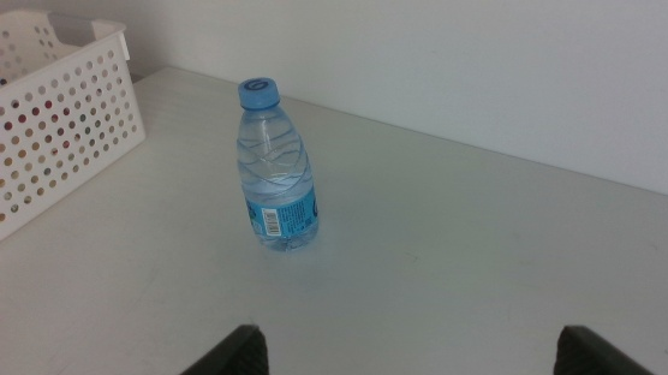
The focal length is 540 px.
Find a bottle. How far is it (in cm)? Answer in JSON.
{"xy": [273, 161], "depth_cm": 47.1}
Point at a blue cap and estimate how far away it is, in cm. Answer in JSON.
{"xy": [257, 89], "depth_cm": 44.4}
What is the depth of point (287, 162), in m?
0.477
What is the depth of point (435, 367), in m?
0.429
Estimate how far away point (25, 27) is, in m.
0.674
